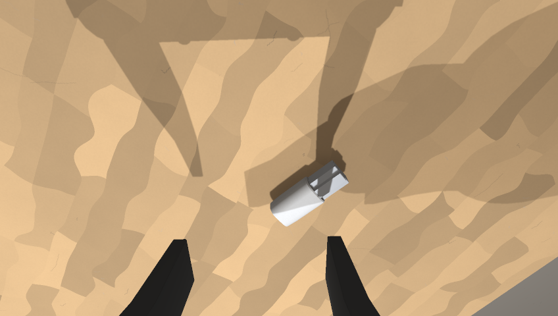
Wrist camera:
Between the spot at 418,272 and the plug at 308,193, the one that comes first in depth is the plug at 308,193.
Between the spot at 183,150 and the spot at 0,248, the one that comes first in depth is the spot at 183,150.
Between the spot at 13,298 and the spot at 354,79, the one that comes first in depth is the spot at 354,79.
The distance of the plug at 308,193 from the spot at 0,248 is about 18.1 cm.
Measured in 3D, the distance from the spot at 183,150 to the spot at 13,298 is 16.5 cm.
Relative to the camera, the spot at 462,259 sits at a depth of 15.8 cm.
